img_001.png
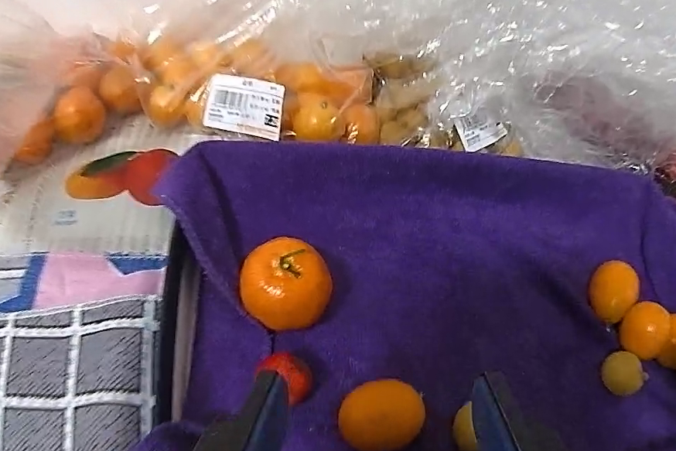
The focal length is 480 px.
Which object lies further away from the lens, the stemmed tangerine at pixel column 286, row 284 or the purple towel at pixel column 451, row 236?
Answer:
purple towel
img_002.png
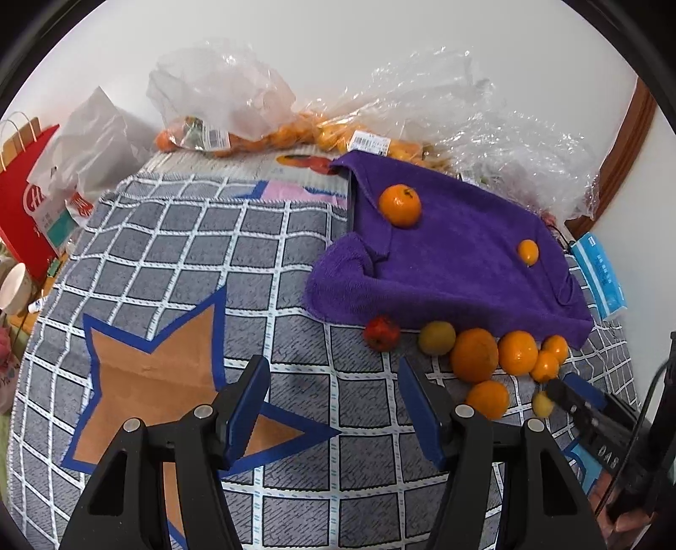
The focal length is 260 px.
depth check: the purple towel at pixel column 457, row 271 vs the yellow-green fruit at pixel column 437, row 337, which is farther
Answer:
purple towel
